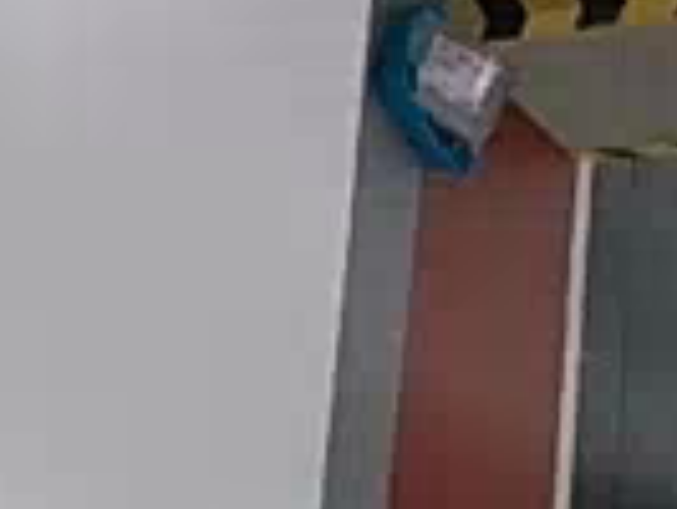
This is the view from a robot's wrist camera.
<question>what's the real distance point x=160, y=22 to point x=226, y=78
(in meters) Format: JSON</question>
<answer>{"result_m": 0.033}</answer>
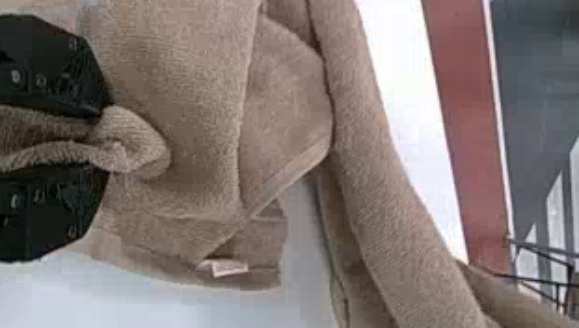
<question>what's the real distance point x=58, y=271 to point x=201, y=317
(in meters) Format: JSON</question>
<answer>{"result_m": 0.103}</answer>
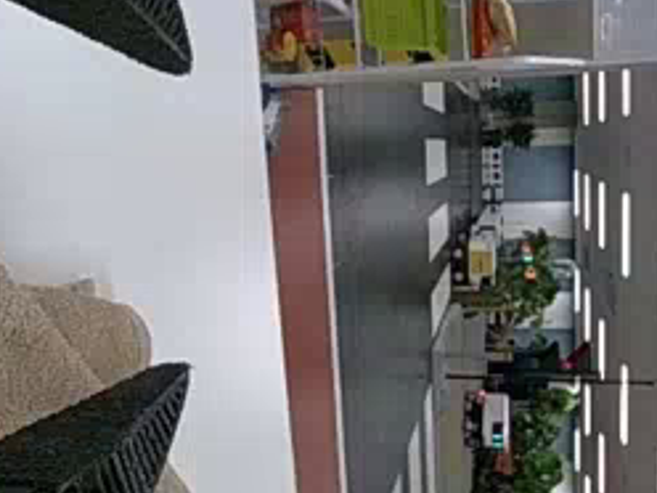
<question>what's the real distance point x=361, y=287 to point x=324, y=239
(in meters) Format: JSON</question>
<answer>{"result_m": 0.788}</answer>
